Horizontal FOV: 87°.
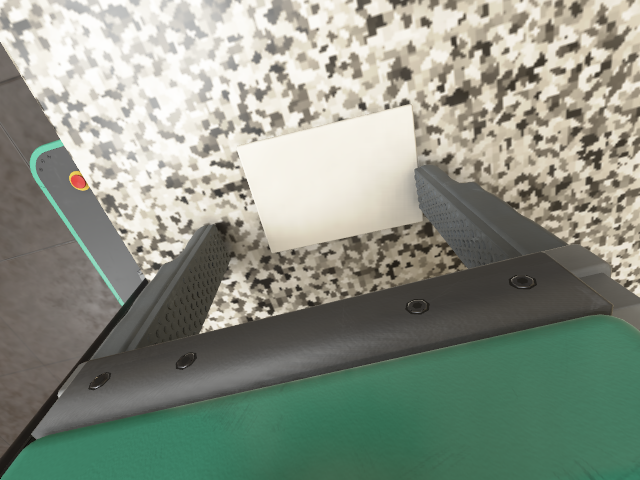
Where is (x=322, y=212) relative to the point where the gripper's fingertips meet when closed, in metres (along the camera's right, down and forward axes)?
(0.003, -0.002, 0.001)

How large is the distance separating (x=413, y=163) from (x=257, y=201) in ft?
0.280

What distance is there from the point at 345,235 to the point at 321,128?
0.061 m

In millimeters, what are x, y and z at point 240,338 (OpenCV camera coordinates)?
(-18, 22, 74)

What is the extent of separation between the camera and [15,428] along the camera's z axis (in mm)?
1576

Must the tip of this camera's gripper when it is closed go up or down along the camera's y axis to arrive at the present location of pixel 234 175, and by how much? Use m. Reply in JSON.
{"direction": "up", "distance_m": 0.021}

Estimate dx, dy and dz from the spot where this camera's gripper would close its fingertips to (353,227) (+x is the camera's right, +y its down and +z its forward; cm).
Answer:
(2.1, 0.6, 0.6)

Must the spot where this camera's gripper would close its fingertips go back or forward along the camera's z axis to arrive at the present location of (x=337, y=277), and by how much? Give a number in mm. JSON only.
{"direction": "forward", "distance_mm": 24}

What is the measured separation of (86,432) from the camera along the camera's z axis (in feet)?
0.202

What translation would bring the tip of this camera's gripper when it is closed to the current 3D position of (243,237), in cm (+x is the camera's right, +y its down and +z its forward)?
(-4.3, 1.2, 1.0)

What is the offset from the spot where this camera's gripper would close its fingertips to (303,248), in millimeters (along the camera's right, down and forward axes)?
(-8, 18, 14)

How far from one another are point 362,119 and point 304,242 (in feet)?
0.242

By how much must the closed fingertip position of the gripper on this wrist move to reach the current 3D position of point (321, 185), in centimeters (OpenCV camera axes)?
(0.2, -1.6, -0.6)

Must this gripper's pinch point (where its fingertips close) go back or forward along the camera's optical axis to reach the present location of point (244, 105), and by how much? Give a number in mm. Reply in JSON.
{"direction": "back", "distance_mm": 22}

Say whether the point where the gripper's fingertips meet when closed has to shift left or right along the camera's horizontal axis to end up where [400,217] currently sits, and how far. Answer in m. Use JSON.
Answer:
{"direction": "right", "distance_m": 0.047}

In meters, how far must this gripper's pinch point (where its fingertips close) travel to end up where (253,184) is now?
0.038

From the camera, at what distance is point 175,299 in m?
0.129

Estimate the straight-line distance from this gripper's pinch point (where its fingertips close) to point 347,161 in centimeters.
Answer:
3.4

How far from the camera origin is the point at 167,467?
0.051m

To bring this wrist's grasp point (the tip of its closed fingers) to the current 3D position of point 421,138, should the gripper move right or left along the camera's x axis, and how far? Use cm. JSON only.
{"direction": "right", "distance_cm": 5.4}
